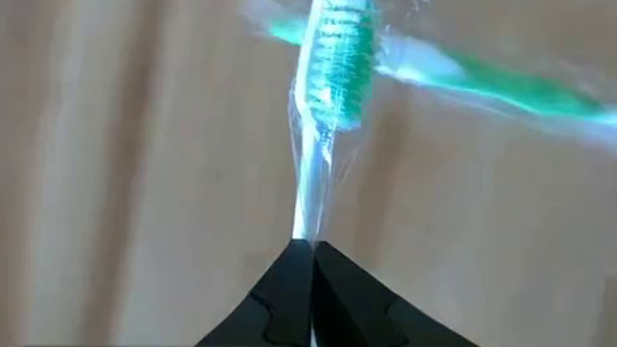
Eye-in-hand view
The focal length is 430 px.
A string stretched from the point at (571, 270) to the point at (39, 13) would measure 9.3 in.
Measured from the camera, the point at (39, 13) is 6.8 in away.
Of the point at (376, 303) and the point at (245, 74), the more remote from the camera is the point at (245, 74).
The image puts the point at (335, 74) at a depth of 4.6 in.
The point at (585, 190) is at a depth of 6.6 in.
Seen from the camera, the point at (392, 21) lies at a depth of 6.6 in.
The point at (571, 270) lies at roughly 6.6 in from the camera.
distance from the point at (335, 74) to the point at (376, 303) is roughly 2.6 in
